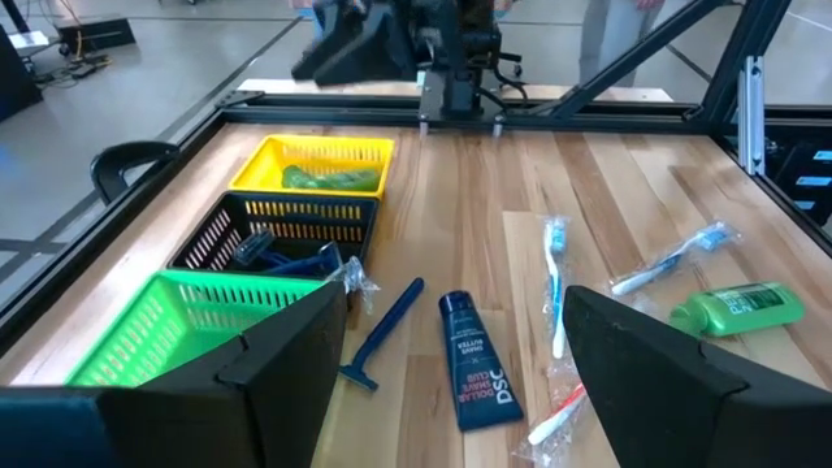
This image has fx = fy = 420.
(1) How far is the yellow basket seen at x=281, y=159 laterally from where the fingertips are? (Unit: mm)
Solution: left: 176 mm
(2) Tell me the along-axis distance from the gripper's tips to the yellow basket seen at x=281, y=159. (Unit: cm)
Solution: 40.8 cm
